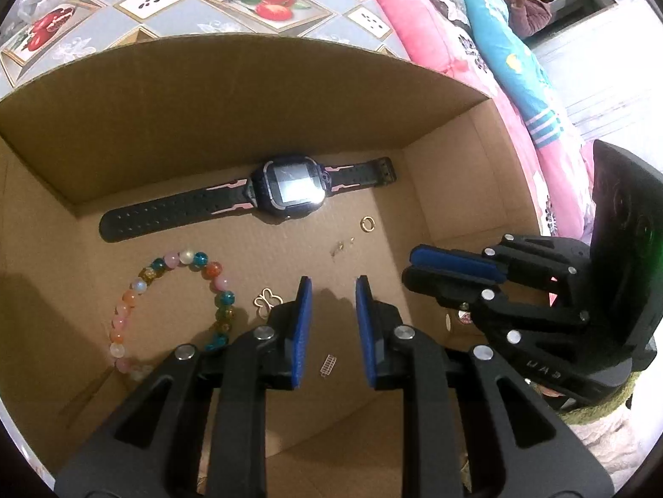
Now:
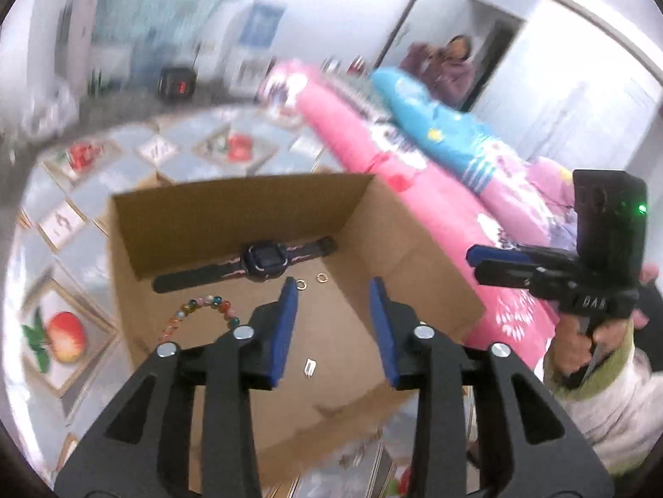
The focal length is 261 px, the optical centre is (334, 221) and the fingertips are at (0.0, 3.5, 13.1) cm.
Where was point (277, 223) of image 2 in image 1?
[317, 127]
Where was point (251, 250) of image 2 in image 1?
[268, 168]
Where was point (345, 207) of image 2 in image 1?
[427, 117]
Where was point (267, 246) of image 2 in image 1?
[295, 163]
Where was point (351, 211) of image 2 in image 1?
[438, 125]
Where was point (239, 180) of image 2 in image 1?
[266, 42]
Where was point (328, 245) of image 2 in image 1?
[385, 170]
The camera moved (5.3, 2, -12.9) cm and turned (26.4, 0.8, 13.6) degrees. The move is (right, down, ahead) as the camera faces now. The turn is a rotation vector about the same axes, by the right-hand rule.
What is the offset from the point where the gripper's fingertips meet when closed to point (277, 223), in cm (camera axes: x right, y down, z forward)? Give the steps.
Same point in image 1: (317, 127)
Lens distortion: small
Without the rotation = (317, 127) rotated by (-26.4, -0.8, -13.6) degrees = (308, 257)
Shift in y = 257 - 223 = 34 px
Pixels from centre = 257 - 221 = 36 px
Depth = (focal length · move down - pixels from centre · move ahead) / shift = (261 · 2 - 36 · (-12.9)) / 34 = (522 - (-464.4)) / 34 = 986.4 / 34 = 29.0 cm
Right of the camera = (x - centre x) · depth / focal length = (277 - 334) · 29.0 / 261 = -6.3 cm
Down from the camera = (y - centre y) · depth / focal length = (223 - 221) · 29.0 / 261 = 0.2 cm
Offset = (right, down, depth) - fingertips = (-6.3, 0.2, 29.0) - (0.0, 3.5, 13.1) = (-6.3, -3.3, 15.9) cm
Between the fingers? no
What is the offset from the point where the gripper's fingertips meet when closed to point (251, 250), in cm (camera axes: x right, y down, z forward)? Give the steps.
Same point in image 1: (268, 168)
Lens distortion: small
Without the rotation = (268, 168) rotated by (-26.4, -0.8, -13.6) degrees = (266, 308)
Shift in y = 308 - 250 = 58 px
Pixels from centre = 308 - 221 = 87 px
Depth = (focal length · move down - pixels from centre · move ahead) / shift = (261 · 2 - 87 · (-12.9)) / 58 = (522 - (-1122.3)) / 58 = 1644.3 / 58 = 28.3 cm
Right of the camera ≈ -9.3 cm
Down from the camera ≈ 3.2 cm
Offset = (right, down, depth) - fingertips = (-9.3, 3.2, 28.3) - (0.0, 3.5, 13.1) = (-9.3, -0.3, 15.2) cm
Between the fingers? no
